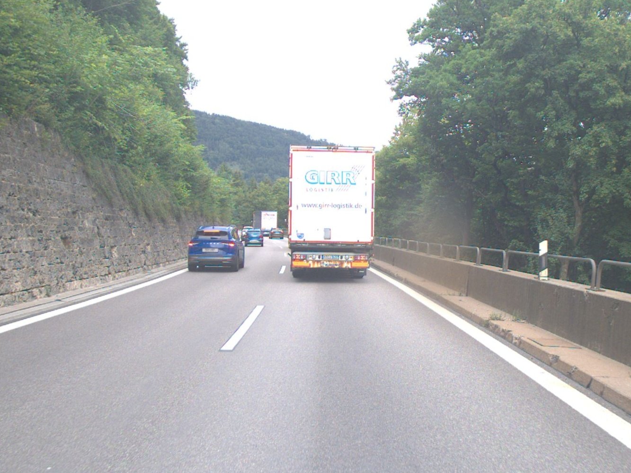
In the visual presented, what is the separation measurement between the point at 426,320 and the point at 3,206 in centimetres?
857

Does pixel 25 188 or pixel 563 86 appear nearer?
pixel 25 188

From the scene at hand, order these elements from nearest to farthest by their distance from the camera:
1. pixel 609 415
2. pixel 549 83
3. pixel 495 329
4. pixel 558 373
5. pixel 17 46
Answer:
pixel 609 415, pixel 558 373, pixel 495 329, pixel 17 46, pixel 549 83

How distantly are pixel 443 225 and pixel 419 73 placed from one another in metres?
18.1

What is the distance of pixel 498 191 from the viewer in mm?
43514

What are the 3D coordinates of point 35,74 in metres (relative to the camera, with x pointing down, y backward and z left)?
(-3.57, -18.00, 6.48)

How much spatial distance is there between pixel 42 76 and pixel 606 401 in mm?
13774

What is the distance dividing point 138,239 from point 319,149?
313 inches

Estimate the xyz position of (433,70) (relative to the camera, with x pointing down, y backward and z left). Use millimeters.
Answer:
(-8075, -38753, -6040)

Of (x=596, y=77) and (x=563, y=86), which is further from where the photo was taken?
(x=563, y=86)

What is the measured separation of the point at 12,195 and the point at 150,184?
14.0m

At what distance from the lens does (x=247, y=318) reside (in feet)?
44.8

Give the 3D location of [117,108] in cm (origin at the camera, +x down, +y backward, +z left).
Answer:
(-392, -2470, 631)

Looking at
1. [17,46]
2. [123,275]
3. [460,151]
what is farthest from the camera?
[460,151]

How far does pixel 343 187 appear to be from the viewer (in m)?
22.1

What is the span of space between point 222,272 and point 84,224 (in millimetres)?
8524

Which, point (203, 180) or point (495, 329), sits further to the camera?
point (203, 180)

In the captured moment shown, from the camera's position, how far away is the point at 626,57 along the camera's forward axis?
947 inches

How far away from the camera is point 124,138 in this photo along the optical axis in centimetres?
2542

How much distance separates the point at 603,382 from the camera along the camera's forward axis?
24.6ft

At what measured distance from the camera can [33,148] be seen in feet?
58.5

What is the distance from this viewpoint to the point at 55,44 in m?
19.8

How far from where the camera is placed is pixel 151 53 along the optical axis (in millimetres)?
22485
